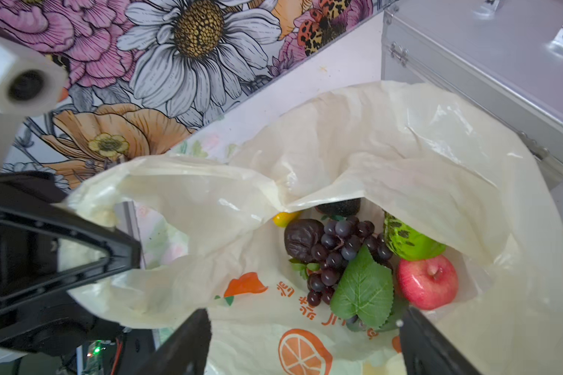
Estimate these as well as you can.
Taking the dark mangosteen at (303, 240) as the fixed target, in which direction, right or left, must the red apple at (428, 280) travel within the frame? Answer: left
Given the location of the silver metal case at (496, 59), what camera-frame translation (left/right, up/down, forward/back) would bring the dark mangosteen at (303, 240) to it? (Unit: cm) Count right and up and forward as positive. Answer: (18.8, 18.1, -7.8)
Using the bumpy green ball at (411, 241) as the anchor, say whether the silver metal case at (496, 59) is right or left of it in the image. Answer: right
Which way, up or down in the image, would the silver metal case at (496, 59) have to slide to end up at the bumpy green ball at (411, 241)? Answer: down
